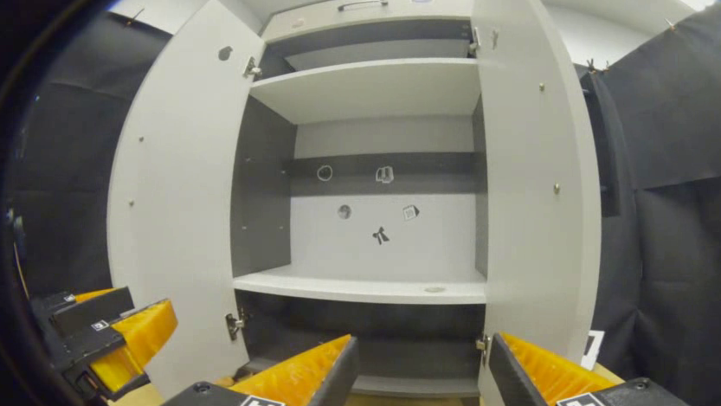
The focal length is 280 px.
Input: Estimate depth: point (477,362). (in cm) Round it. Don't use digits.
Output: Forty-two centimetres
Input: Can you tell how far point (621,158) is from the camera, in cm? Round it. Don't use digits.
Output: Seventy-one centimetres
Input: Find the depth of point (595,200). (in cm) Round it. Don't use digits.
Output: Twelve centimetres
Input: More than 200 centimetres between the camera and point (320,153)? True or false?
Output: False
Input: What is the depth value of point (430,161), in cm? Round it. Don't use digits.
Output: Sixty-six centimetres
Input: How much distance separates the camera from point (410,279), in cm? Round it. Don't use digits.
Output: Sixty-five centimetres
